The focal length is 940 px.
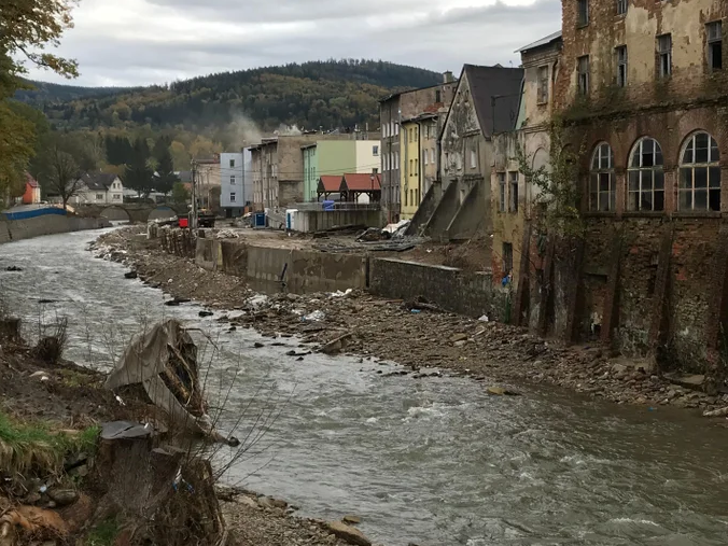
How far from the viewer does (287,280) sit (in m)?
51.9

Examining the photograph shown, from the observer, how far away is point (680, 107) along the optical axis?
26.6 m

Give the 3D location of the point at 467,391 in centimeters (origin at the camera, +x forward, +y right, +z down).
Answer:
(2643, 293, 334)

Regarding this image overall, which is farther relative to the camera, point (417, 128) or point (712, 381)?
point (417, 128)

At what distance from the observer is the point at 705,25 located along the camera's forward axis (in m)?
25.8

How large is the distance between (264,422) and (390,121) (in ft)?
171

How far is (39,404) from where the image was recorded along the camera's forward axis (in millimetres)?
14834

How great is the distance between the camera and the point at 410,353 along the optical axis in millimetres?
32111

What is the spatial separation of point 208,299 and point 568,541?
1409 inches

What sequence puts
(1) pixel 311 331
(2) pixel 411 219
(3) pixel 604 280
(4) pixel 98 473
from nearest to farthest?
(4) pixel 98 473 → (3) pixel 604 280 → (1) pixel 311 331 → (2) pixel 411 219

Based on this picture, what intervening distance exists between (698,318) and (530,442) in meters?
7.85

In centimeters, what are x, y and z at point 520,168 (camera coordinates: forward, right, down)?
(3368, 563, -375)

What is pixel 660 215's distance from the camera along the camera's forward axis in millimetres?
27670

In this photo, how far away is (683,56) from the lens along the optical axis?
26.7 m

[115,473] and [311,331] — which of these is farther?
[311,331]

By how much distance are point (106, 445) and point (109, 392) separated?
6.86 m

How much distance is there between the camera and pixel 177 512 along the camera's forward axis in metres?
10.9

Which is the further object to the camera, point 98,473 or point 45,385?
point 45,385

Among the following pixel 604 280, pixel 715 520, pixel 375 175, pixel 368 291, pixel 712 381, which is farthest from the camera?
pixel 375 175

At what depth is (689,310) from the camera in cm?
2628

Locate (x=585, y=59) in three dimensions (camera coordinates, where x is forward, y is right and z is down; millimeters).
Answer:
(31354, 7396, -7122)

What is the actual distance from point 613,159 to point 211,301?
82.1 ft

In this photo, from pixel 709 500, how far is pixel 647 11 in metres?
16.6
